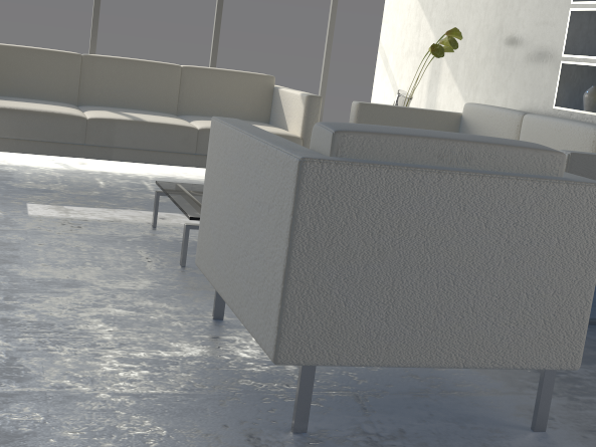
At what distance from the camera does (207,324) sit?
2568mm

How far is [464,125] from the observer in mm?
4716

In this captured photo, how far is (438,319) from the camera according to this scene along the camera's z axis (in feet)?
6.43

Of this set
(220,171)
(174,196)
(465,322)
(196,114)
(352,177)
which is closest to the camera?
(352,177)

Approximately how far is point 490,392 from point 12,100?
3090 mm

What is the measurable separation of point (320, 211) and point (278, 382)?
1.89ft

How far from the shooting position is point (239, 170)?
219cm

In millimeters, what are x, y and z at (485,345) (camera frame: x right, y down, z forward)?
(414, 268, 2012)

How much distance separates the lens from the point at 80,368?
2114 mm

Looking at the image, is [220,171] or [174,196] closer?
[220,171]

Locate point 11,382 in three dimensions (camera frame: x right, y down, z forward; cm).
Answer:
(-64, 35, 198)

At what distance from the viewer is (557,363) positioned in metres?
2.08

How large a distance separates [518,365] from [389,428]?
1.06 ft

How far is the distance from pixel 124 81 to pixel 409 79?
6.44 ft

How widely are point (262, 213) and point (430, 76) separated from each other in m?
3.85

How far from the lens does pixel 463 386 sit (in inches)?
93.1

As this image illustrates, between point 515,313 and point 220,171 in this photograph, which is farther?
point 220,171

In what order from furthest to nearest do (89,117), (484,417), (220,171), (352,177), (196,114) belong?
(196,114), (89,117), (220,171), (484,417), (352,177)

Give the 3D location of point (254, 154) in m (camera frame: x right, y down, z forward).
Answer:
(-0.10, -0.16, 2.08)

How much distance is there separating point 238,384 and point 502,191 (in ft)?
2.52

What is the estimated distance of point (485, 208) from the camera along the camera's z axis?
194 cm

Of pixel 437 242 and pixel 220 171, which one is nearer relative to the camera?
pixel 437 242

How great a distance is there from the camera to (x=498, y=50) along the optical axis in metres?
4.90
